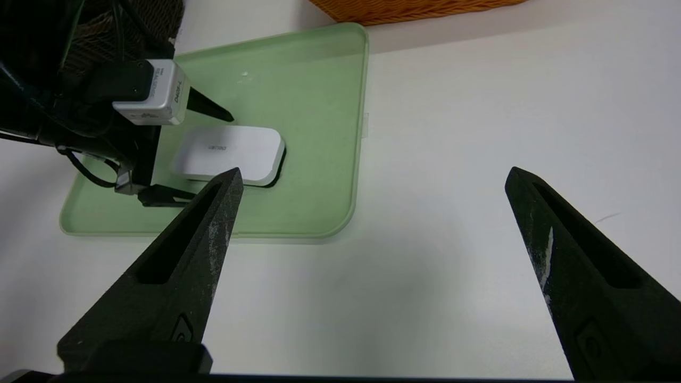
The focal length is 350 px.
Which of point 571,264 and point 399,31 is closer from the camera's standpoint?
point 571,264

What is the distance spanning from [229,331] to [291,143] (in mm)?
196

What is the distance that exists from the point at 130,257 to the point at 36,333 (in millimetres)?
130

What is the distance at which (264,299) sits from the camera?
31.3 centimetres

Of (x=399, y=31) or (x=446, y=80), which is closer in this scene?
(x=446, y=80)

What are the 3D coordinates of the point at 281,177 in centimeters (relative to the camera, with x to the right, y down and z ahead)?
(-6.5, -1.7, 36.2)

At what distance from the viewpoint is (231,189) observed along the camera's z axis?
109 mm

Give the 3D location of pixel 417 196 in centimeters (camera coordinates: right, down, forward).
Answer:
(6.7, 0.3, 31.1)

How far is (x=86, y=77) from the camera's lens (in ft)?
0.804

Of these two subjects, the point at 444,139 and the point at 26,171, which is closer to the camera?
the point at 444,139

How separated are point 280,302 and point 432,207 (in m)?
0.159

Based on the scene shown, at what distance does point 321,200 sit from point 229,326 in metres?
0.143

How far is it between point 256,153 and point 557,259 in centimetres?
30.1

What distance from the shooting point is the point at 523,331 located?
24.6cm

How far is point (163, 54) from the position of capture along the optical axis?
0.261 metres

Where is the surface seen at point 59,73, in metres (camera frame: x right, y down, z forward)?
(-0.205, -0.087, 0.247)

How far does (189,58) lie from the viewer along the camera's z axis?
19.21 inches

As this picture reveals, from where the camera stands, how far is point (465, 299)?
10.46 inches

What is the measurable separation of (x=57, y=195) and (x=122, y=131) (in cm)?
27.9

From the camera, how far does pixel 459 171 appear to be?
309 millimetres

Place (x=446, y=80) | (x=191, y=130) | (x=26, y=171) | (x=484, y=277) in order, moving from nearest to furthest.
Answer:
(x=484, y=277) → (x=446, y=80) → (x=191, y=130) → (x=26, y=171)

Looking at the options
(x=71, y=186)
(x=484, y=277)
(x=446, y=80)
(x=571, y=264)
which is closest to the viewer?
(x=571, y=264)

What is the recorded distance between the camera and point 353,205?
0.321 meters
